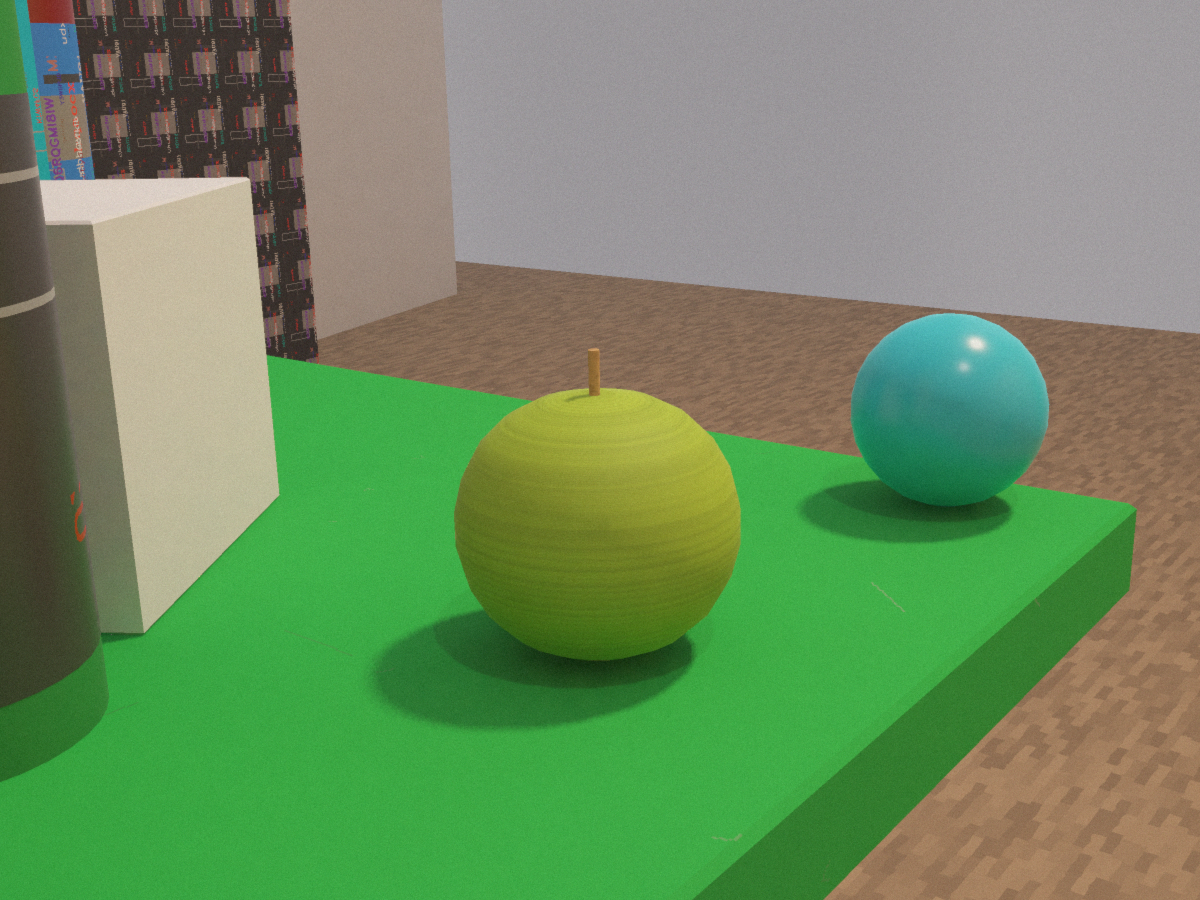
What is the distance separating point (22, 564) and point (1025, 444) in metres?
0.261

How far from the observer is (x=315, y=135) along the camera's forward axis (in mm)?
4436

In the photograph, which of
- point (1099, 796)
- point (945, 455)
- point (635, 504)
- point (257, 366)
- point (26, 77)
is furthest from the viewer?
point (1099, 796)

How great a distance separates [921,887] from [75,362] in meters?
1.400

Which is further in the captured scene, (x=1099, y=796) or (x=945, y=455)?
(x=1099, y=796)

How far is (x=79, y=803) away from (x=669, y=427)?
0.138 meters

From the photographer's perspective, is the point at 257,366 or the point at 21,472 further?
the point at 257,366

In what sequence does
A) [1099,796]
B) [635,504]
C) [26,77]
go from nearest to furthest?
1. [635,504]
2. [26,77]
3. [1099,796]

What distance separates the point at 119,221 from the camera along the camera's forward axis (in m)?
0.315

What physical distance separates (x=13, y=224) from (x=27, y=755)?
102mm

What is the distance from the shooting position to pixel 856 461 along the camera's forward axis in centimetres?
45.3

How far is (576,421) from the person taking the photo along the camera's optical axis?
0.950ft

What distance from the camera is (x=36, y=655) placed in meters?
0.265

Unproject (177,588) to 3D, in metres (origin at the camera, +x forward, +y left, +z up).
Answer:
(0.349, 0.108, -0.035)

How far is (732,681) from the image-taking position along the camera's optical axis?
298 mm

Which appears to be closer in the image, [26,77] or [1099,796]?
[26,77]

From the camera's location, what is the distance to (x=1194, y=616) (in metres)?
2.219

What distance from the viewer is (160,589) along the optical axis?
0.338m

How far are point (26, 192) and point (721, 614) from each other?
181 mm

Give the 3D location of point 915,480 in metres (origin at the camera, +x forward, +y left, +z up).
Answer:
(0.389, -0.090, -0.009)

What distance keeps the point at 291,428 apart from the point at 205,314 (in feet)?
0.477

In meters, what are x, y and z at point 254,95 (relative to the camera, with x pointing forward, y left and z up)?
(3.425, 0.866, 0.889)

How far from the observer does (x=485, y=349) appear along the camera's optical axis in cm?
434.3
